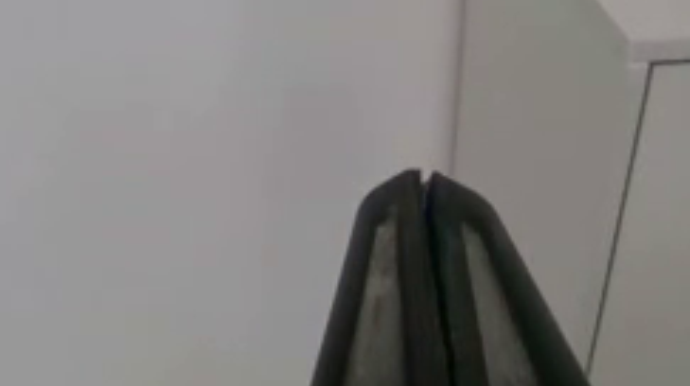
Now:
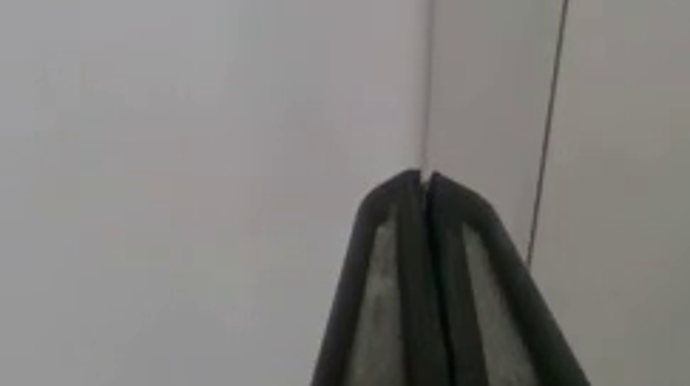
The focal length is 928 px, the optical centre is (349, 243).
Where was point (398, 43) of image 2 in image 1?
[420, 102]
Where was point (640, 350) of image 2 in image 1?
out of view
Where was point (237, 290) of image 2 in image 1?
[240, 365]
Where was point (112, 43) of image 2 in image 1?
[98, 106]
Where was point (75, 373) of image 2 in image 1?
out of view
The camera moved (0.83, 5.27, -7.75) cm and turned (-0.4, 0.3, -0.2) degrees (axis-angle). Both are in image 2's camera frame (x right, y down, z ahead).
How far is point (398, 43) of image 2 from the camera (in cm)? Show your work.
In image 1: (420, 102)
Lens distortion: small
With the camera's turn undone = (420, 102) rotated by (0.4, -0.3, 0.2) degrees = (416, 96)
Parallax in y = 96 − 43 = 53 px
Pixels from centre = 96 − 243 = -147 px
Depth = (focal length × move down − pixels from centre × move ahead) / parallax = (928 × 5.27 − (-147) × (-7.75)) / 53 = (4890.56 − 1139.25) / 53 = 3751.31 / 53 = 70.8 cm
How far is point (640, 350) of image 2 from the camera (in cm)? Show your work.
In image 1: out of view, so can't triangulate
Estimated depth ≈ 56.7 cm
